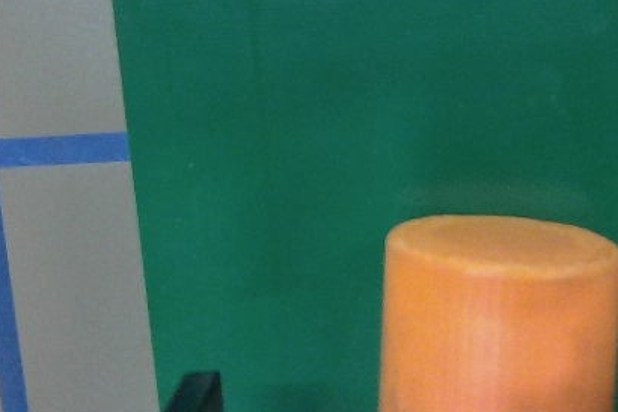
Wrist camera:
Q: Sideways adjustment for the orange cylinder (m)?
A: 0.010 metres to the right.
